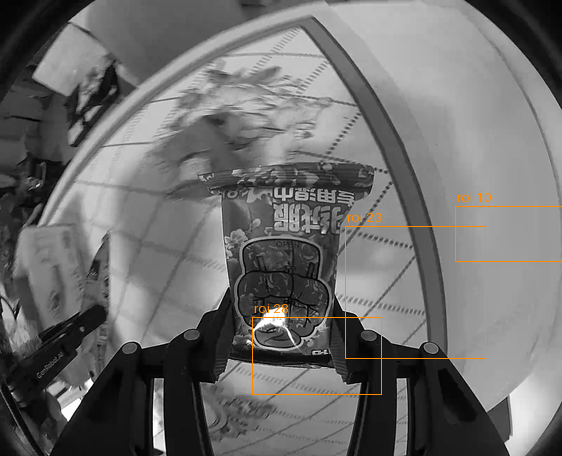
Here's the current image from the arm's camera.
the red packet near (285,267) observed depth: 4 inches.
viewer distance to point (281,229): 3 inches.
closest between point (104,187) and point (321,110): Point (321,110).
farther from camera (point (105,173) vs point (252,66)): Point (105,173).
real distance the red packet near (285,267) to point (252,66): 8 inches.
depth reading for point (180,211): 8 inches.
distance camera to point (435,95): 5 inches.
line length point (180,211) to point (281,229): 6 inches.
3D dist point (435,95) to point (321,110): 5 inches.
